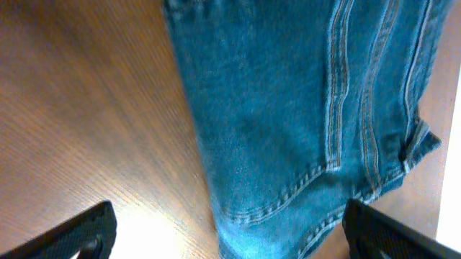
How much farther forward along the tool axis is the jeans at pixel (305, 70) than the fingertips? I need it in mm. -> 59 millimeters
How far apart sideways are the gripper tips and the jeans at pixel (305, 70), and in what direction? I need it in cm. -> right 4.1 centimeters
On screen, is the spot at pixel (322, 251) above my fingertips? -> no
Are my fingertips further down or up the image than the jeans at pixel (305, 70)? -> down
